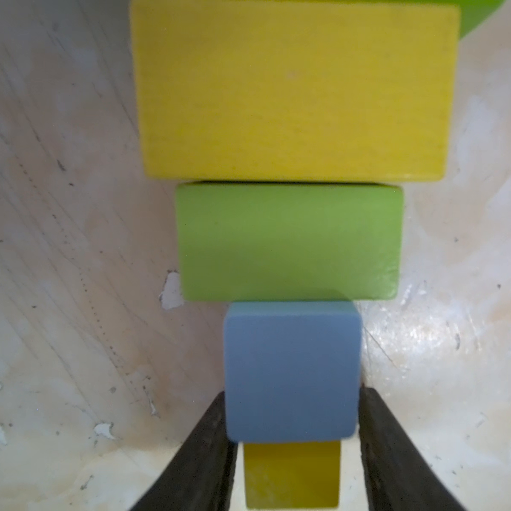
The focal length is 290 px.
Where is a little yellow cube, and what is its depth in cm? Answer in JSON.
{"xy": [293, 473], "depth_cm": 7.4}
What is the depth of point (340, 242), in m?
0.062
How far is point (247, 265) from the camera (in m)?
0.062
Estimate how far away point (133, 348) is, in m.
0.092
